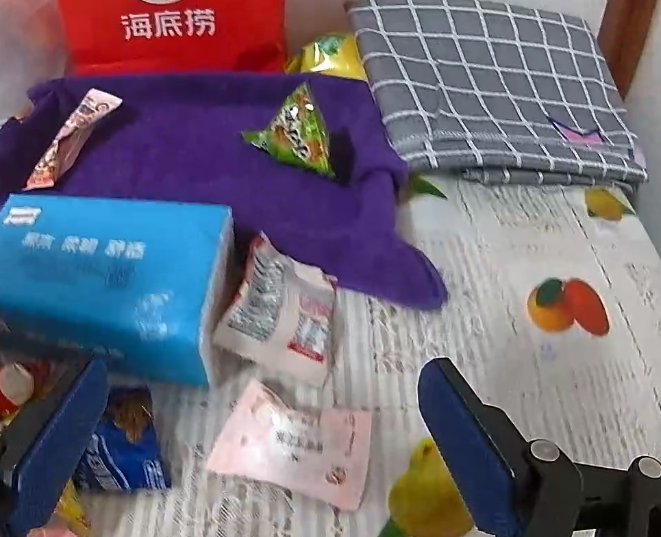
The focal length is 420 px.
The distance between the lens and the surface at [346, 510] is 187 millimetres.
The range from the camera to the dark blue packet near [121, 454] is 171 millimetres.
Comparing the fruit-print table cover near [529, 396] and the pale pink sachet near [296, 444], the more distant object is the fruit-print table cover.
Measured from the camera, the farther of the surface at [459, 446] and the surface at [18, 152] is the surface at [18, 152].
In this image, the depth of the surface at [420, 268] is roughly 263 millimetres.
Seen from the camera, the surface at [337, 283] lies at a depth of 270 millimetres.
